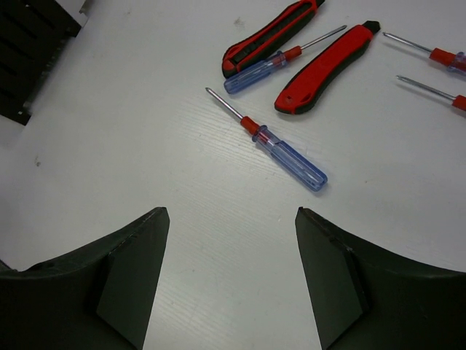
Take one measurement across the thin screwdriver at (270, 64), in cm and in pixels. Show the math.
Actual span ≈ 16.0 cm
Edges: (226, 88), (344, 25)
Span in pixels = √((344 - 226)² + (88 - 25)²) = 134 px
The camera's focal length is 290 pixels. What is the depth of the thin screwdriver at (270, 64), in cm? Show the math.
Distance = focal length × actual span / span in pixels = 290 × 16.0 / 134 = 34.6 cm
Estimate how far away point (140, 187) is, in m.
0.36
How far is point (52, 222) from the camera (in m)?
0.39
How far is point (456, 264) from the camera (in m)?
0.26
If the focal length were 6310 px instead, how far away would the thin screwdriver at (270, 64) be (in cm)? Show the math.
Distance = focal length × actual span / span in pixels = 6310 × 16.0 / 134 = 753.4 cm
